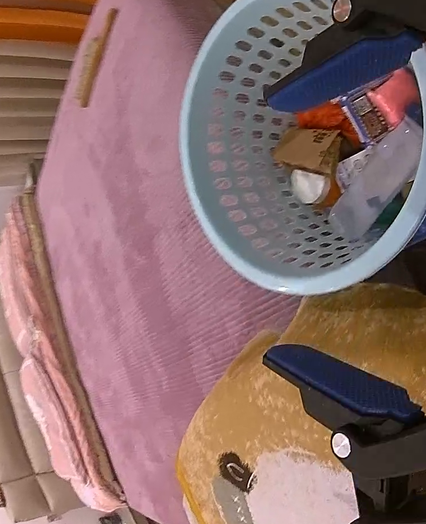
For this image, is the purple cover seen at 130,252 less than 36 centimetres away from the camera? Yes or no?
no

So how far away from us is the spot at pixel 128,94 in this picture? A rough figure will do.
78 centimetres

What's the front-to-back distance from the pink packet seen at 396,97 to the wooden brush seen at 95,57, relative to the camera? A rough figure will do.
61 centimetres

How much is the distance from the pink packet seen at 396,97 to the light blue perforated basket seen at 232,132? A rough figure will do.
19 centimetres

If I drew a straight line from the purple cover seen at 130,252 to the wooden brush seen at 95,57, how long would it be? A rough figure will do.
60 centimetres

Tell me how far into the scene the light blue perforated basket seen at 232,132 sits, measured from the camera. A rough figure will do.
38 centimetres

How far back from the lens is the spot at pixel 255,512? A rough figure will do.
32 centimetres

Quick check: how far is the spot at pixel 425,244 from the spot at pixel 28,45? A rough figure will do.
187 centimetres

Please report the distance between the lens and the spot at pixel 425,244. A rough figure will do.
43 centimetres

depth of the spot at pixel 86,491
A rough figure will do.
139 centimetres

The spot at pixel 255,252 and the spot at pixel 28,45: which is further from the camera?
the spot at pixel 28,45

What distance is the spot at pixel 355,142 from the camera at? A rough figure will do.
35 centimetres

